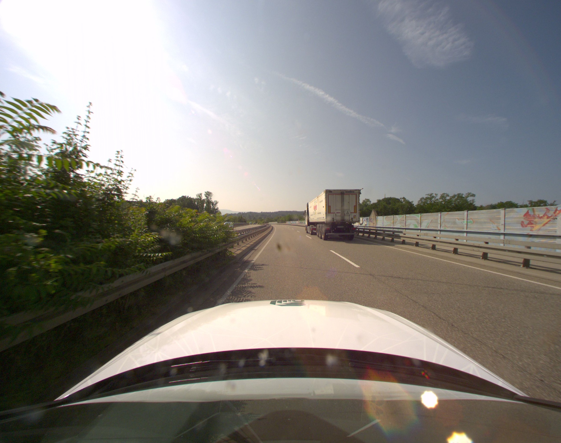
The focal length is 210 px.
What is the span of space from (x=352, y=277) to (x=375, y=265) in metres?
1.86

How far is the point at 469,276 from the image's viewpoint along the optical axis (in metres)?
5.54

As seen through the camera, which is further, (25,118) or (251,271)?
(251,271)

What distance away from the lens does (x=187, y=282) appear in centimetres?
491

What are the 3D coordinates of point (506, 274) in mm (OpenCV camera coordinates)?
(6098, 1474, 5771)

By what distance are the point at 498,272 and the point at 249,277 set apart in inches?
278

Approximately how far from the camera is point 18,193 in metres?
2.03

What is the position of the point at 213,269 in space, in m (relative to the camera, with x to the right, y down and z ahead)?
(-2.05, 1.40, 6.06)

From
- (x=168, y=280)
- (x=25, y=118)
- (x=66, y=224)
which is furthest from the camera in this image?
(x=168, y=280)

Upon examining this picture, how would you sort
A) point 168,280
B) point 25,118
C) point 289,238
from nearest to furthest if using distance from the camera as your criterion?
point 25,118, point 168,280, point 289,238

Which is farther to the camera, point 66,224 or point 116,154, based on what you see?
point 116,154

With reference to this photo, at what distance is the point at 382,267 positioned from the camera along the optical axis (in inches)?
270

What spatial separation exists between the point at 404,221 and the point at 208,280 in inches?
703

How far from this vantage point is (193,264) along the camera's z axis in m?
5.66

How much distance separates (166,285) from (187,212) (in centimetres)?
252

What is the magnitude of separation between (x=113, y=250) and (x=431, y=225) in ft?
57.3

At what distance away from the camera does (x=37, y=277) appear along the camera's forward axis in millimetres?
1693

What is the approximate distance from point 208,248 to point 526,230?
1289cm

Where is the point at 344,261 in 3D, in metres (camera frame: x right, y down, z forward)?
(2.24, 1.53, 7.83)

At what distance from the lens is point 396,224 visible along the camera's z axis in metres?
19.4

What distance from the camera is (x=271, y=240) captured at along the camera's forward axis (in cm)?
1704

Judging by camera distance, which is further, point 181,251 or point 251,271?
point 251,271

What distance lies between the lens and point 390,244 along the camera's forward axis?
13066 millimetres
